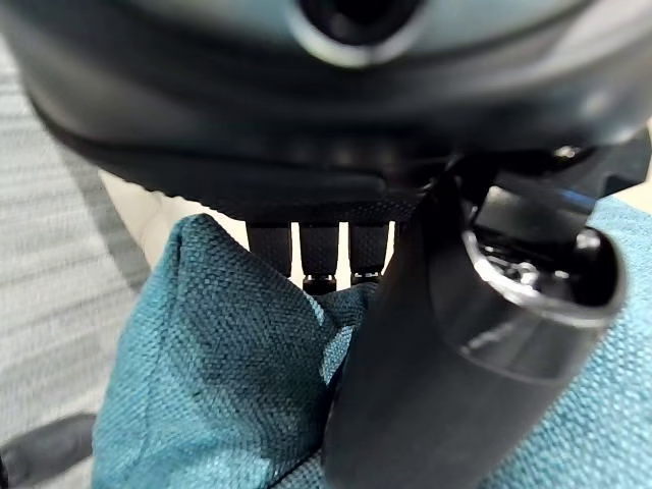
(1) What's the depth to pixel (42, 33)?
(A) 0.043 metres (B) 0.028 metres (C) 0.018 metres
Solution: (A) 0.043 metres
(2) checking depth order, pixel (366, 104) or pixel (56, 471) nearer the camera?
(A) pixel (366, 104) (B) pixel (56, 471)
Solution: (A) pixel (366, 104)
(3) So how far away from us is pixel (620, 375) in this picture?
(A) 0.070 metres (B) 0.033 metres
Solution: (A) 0.070 metres
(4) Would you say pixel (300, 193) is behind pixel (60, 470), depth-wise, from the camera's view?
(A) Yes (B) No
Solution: (B) No
